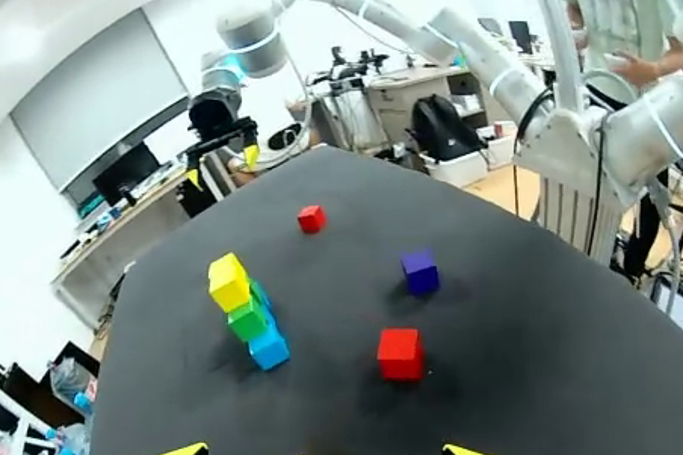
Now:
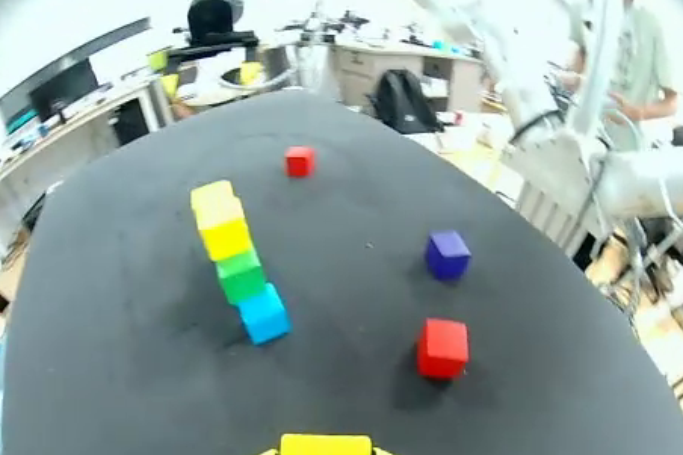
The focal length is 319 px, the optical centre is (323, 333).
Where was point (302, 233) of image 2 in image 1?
[309, 279]
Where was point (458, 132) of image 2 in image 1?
[501, 144]
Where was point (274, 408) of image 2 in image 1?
[271, 420]
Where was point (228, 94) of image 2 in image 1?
[276, 157]
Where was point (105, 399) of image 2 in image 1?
[163, 419]
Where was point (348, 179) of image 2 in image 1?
[351, 224]
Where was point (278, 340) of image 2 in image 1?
[281, 366]
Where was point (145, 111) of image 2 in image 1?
[208, 183]
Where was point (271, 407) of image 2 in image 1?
[270, 415]
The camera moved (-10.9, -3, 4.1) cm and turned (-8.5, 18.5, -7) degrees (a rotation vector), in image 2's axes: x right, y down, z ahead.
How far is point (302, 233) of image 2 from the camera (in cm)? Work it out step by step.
In image 1: (309, 279)
Lens distortion: small
With the camera's turn undone = (309, 279) rotated by (8.5, -18.5, 7) degrees = (209, 215)
Parallax in x = 209 − 302 = -93 px
Pixels from centre = 209 − 323 = -114 px
Depth = (focal length × move right − pixels from centre × move ahead) / parallax = (319 × (-10.9) − (-114) × 4.1) / (-93) = (-3477.1 − (-467.4)) / (-93) = -3009.7 / (-93) = 32.4 cm
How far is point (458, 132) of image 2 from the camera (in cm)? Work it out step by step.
In image 1: (501, 144)
Lens distortion: too large to triangulate
Depth ≈ 180.2 cm
